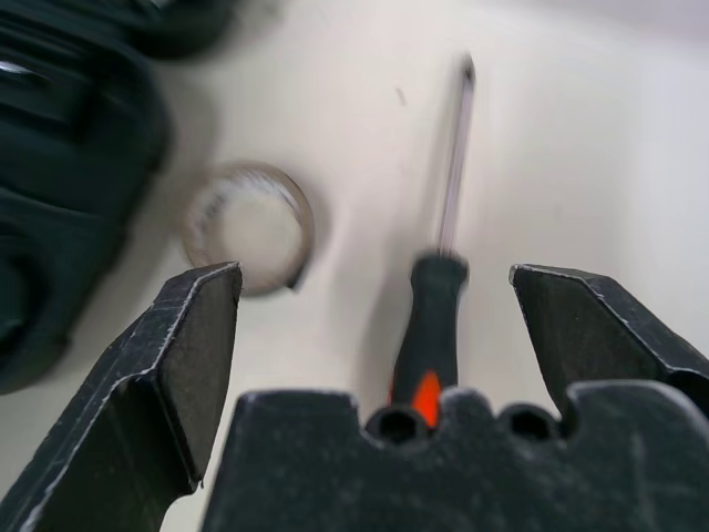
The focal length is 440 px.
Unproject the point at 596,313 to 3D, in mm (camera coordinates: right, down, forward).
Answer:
(41, 8, 72)

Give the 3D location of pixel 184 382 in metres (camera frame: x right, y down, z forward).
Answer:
(-0.024, 0.018, 0.064)

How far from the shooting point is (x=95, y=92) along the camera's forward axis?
0.551 feet

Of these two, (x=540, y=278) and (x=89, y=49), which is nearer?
(x=540, y=278)

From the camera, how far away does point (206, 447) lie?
72mm

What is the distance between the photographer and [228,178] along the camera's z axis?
0.170m

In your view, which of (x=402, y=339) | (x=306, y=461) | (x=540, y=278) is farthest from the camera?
(x=402, y=339)

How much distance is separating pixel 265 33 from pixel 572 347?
0.170 meters

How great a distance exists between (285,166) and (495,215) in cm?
8.5

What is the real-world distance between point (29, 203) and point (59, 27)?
70 mm

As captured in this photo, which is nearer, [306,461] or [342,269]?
[306,461]

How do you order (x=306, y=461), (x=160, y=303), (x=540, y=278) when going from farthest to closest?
1. (x=540, y=278)
2. (x=160, y=303)
3. (x=306, y=461)

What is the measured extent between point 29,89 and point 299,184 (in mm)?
108

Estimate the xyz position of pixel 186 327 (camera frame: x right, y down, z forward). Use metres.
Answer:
(-0.025, 0.010, 0.067)

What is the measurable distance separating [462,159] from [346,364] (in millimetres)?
94

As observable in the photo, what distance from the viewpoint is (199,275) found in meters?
0.082

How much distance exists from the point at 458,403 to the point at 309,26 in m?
0.178

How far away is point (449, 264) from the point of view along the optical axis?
16.0 centimetres

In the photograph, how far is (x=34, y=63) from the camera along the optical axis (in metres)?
0.166

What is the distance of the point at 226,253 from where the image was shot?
16.6 cm

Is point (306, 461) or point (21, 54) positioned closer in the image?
point (306, 461)

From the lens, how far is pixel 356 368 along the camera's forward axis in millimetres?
158

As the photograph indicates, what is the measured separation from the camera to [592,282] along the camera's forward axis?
77 millimetres
